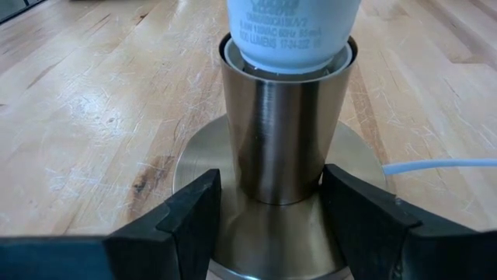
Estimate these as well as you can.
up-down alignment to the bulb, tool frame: 58 millimeters up.
